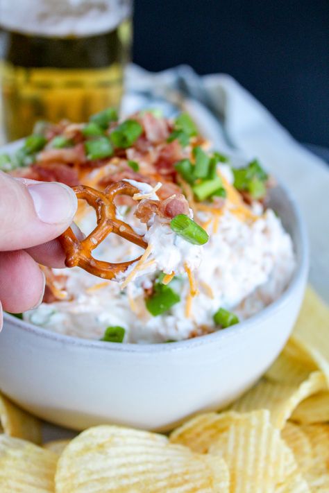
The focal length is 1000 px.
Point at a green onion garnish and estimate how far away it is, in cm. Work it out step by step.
Position in the image: (251, 179)
Edges: (242, 168), (263, 195)
Size in pixels = sqrt((263 - 242)**2 + (195 - 168)**2) = 34 px
Physical size ~ 1.6 cm
Depth = focal length * physical size / size in pixels = 1000 * 1.6 / 34 = 47.1 cm
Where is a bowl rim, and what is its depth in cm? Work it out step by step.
Position in the image: (201, 338)
Edges: (18, 328), (307, 267)
Size in pixels = sqrt((307 - 18)**2 + (328 - 267)**2) = 295 px
Physical size ~ 11.6 cm
Depth = focal length * physical size / size in pixels = 1000 * 11.6 / 295 = 39.3 cm
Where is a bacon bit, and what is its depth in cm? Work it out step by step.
Position in the image: (162, 208)
Edges: (135, 212), (188, 204)
Size in pixels = sqrt((188 - 135)**2 + (212 - 204)**2) = 54 px
Physical size ~ 1.7 cm
Depth = focal length * physical size / size in pixels = 1000 * 1.7 / 54 = 31.5 cm
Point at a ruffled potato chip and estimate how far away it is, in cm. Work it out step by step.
Position in the image: (279, 397)
Edges: (230, 408), (325, 385)
Size in pixels = sqrt((325 - 230)**2 + (408 - 385)**2) = 98 px
Physical size ~ 4.3 cm
Depth = focal length * physical size / size in pixels = 1000 * 4.3 / 98 = 43.9 cm
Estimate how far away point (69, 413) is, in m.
0.41
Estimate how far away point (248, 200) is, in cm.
46.6
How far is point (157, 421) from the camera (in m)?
0.42
